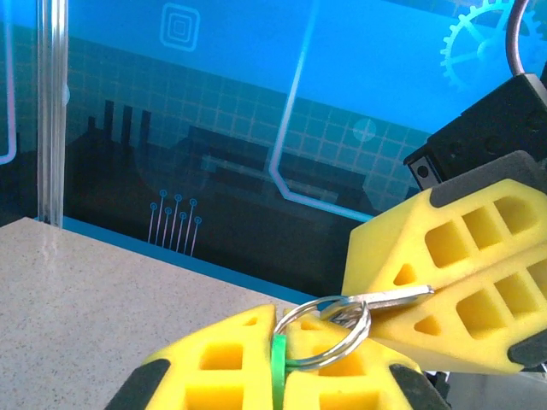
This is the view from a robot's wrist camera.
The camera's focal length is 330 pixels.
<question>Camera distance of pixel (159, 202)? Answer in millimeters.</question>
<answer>Its depth is about 764 millimeters.</answer>
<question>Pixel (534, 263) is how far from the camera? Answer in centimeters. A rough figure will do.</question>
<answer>Around 9 centimeters.</answer>
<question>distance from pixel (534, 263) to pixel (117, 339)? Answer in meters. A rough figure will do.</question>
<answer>Roughly 0.56 meters in a straight line.</answer>
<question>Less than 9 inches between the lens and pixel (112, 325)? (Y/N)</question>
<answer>N</answer>
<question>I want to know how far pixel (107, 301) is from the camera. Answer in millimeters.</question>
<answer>I'd estimate 579 millimeters.</answer>
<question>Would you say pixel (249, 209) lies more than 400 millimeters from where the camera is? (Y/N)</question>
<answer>Y</answer>
